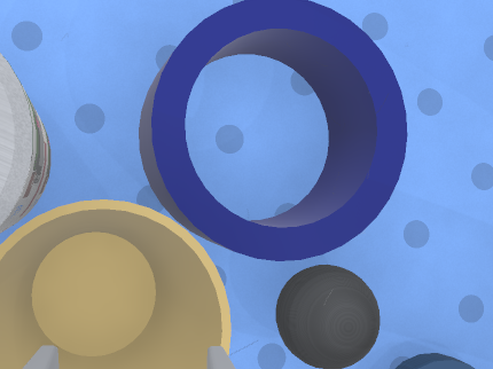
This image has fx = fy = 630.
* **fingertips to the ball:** 12 centimeters.
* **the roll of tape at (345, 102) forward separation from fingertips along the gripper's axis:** 13 centimeters.
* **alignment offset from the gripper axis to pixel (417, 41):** Right by 13 centimeters, then up by 6 centimeters.
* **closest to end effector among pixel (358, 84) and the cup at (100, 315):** The cup at (100, 315).
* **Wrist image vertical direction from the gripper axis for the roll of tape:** Up.
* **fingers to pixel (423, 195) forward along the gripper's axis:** 15 centimeters.
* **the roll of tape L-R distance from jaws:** Right by 8 centimeters.
